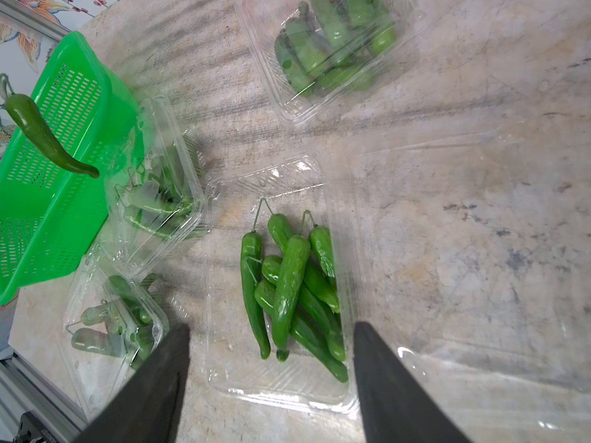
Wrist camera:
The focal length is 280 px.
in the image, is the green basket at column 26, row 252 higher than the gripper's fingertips Yes.
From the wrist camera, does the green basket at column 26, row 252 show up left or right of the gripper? Left, judging by the image.
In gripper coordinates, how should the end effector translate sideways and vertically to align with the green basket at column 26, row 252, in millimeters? You'd move 333 millimeters left and 161 millimeters down.
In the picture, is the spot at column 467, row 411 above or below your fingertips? In the picture, the spot at column 467, row 411 is below the fingertips.
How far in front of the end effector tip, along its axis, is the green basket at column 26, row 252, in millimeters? It's 237 millimeters.
